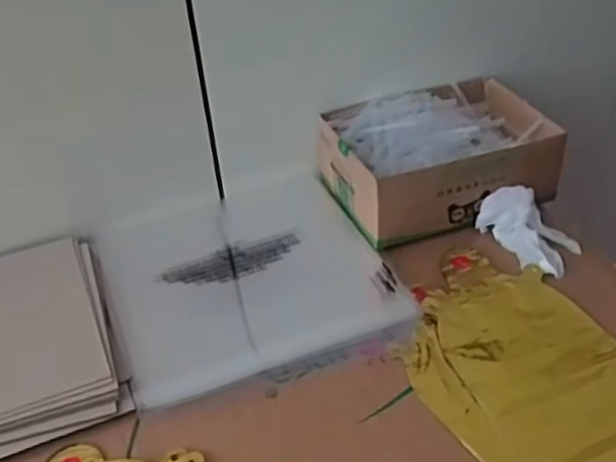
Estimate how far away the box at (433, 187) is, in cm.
62.7
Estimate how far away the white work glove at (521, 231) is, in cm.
56.8
